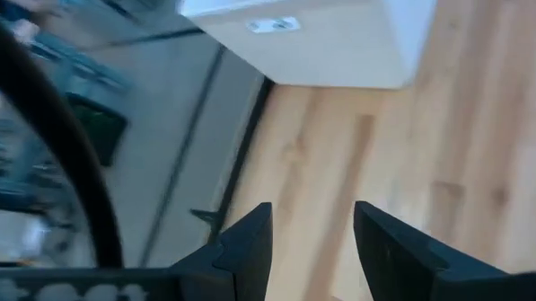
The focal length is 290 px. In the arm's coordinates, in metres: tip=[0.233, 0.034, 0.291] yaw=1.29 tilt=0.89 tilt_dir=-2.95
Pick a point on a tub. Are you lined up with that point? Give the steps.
Tub: at (341, 40)
Going straight down, the gripper lands at: (424, 267)
Error right in the image ≈ -0.031 m
Error up in the image ≈ 0.252 m
Image right, in the arm's axes = (cos(yaw), sin(yaw)) = (cos(1.29), sin(1.29)) = (0.277, 0.961)
Image up, in the arm's axes = (-sin(yaw), cos(yaw)) = (-0.961, 0.277)
Move = error right * image right + error up * image up = -0.031 * (0.277, 0.961) + 0.252 * (-0.961, 0.277) = (-0.251, 0.040) m
Goal = tip + move = (0.233, 0.034) + (-0.251, 0.040) = (-0.018, 0.074) m
Distance to move = sqrt((-0.251)^2 + 0.040^2) = 0.254 m
Lined up (within 0.02 m)? 0.254 >= 0.02, so no
